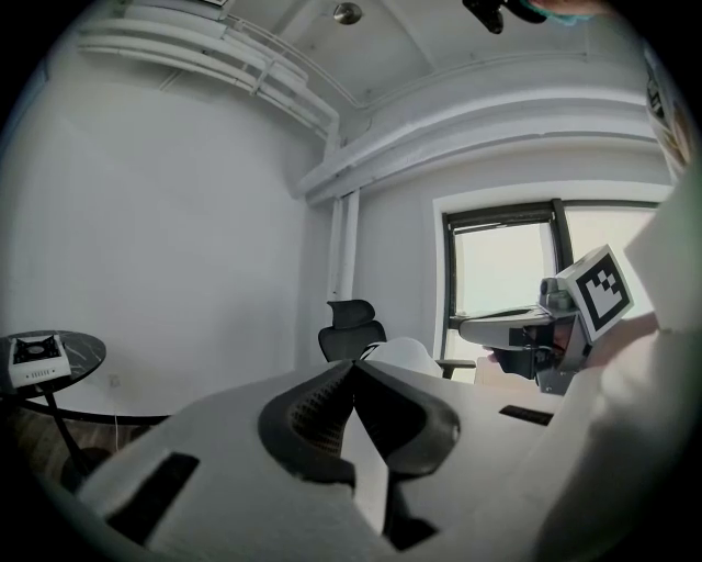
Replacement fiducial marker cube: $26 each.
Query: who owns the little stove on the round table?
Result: Can't tell who owns the stove from the photo.
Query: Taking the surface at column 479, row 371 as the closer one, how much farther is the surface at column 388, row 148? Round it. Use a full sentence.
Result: With the surface at column 479, row 371 set to zero depth, the surface at column 388, row 148 sits at 34 centimetres.
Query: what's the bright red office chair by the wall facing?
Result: The office chair is black, not red, and I can't be sure which way it faces.
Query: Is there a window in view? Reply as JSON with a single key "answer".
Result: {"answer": "yes"}
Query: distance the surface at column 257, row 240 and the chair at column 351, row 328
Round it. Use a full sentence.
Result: The surface at column 257, row 240 and the chair at column 351, row 328 are 105 centimetres apart.
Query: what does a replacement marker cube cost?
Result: $26 each
